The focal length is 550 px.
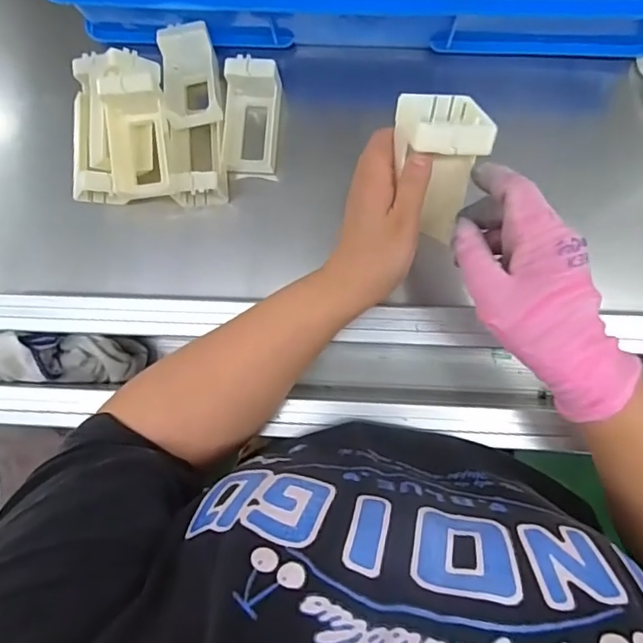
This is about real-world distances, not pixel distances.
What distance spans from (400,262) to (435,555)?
0.172m

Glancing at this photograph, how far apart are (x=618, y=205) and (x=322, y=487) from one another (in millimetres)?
516

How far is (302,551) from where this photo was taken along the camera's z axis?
252mm

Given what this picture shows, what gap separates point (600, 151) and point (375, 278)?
0.410 m

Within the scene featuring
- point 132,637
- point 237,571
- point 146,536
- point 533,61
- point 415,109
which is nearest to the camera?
point 132,637

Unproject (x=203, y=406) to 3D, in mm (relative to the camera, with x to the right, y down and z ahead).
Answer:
(-73, 52, 345)

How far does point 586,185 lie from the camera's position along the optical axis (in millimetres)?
619

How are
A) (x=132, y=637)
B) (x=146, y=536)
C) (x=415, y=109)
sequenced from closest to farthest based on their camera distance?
(x=132, y=637) < (x=146, y=536) < (x=415, y=109)

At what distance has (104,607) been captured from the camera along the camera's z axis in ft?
0.731

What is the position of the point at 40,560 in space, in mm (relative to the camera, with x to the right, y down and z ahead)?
(-115, 97, 235)

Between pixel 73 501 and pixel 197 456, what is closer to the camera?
pixel 73 501

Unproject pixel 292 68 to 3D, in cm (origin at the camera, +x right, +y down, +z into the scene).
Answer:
(-3.2, -28.2, 58.7)

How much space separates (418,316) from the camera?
1.399 feet

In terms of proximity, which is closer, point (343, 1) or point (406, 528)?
point (406, 528)

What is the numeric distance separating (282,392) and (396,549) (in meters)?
0.141

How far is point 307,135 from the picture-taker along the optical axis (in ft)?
2.024

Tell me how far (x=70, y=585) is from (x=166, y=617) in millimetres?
40

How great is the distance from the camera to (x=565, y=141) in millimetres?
611

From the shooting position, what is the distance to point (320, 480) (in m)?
0.296

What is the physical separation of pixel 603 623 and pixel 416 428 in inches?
7.49

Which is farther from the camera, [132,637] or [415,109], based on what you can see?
[415,109]

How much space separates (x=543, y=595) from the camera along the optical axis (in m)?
0.248

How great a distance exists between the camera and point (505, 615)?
0.789 feet
